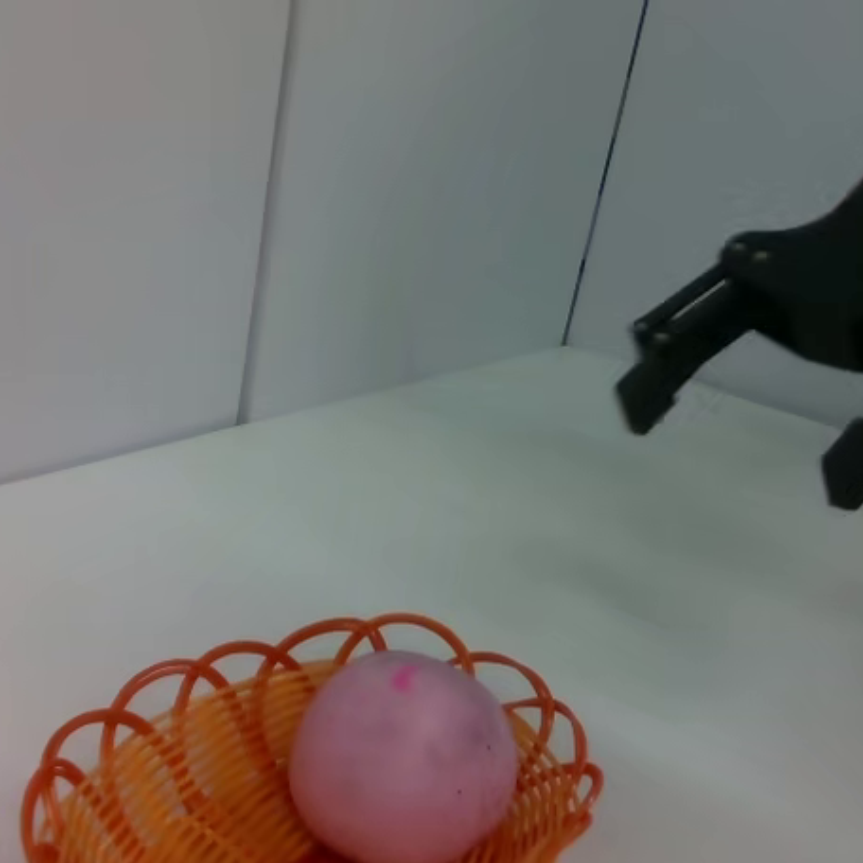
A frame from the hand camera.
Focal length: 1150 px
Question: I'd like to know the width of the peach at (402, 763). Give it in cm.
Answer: 6.2 centimetres

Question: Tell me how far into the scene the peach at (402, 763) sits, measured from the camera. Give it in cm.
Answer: 30.4 centimetres

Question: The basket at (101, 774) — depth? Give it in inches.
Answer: 11.9 inches

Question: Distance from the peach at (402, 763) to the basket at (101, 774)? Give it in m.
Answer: 0.078 metres

